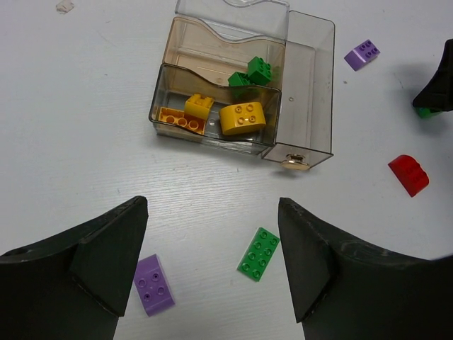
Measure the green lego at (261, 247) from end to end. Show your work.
Real size ≈ 6.3 cm
Endpoints: (247, 275), (270, 233)
Size in pixels = √((270 - 247)² + (275 - 233)²) = 48 px
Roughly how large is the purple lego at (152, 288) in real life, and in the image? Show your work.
Real size ≈ 6.0 cm
Endpoints: (142, 260), (161, 311)
Size in pixels = √((161 - 142)² + (311 - 260)²) = 54 px
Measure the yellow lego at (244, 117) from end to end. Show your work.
Real size ≈ 6.0 cm
Endpoints: (220, 121), (263, 115)
Size in pixels = √((263 - 220)² + (121 - 115)²) = 43 px
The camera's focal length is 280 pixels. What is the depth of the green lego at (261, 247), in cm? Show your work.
Depth = focal length · real size / size in pixels = 280 · 6.3 / 48 = 36.8 cm
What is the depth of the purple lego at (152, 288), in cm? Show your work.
Depth = focal length · real size / size in pixels = 280 · 6.0 / 54 = 31.1 cm
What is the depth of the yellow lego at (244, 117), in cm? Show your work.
Depth = focal length · real size / size in pixels = 280 · 6.0 / 43 = 39.1 cm
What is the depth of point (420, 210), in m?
0.434
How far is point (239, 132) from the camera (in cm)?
40.1
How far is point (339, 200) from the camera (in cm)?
41.6
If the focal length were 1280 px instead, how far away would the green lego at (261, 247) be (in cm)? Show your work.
Depth = focal length · real size / size in pixels = 1280 · 6.3 / 48 = 168.0 cm
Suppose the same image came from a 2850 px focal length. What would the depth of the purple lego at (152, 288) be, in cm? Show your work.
Depth = focal length · real size / size in pixels = 2850 · 6.0 / 54 = 316.7 cm
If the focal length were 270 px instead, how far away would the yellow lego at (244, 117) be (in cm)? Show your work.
Depth = focal length · real size / size in pixels = 270 · 6.0 / 43 = 37.7 cm
